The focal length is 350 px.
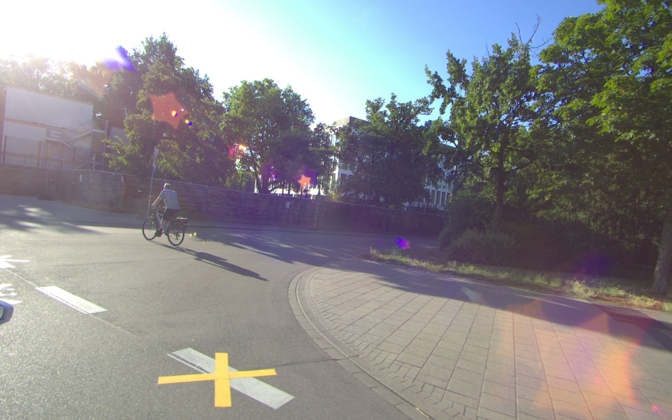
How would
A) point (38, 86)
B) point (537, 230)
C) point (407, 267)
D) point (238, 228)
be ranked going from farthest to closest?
point (38, 86) → point (238, 228) → point (537, 230) → point (407, 267)

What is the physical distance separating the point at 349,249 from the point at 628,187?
1073 cm

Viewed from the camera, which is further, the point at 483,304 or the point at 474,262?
the point at 474,262

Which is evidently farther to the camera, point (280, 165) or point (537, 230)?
point (280, 165)

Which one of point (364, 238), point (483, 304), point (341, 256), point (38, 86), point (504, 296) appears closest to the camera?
point (483, 304)

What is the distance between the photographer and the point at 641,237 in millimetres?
15752

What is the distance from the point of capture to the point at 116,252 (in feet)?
27.6

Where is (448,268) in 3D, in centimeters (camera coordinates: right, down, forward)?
(405, 173, 1257)

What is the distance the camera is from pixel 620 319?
7.08m

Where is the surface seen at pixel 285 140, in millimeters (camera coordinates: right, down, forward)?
(-4027, -5905, 26953)

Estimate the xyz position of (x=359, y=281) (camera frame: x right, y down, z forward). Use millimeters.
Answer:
(535, 1437, 8307)

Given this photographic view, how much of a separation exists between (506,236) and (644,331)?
29.0 ft

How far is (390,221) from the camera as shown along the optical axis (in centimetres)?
3261

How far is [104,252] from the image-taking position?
8078mm

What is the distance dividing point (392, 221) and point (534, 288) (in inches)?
886

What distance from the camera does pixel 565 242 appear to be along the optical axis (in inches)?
556

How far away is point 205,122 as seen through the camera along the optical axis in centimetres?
2154

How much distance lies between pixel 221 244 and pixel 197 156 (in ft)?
38.9

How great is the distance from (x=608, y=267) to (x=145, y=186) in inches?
933

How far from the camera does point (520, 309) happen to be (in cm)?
698

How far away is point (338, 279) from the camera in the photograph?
827 centimetres

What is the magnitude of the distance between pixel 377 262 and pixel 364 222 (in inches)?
723

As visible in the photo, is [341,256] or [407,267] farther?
[341,256]
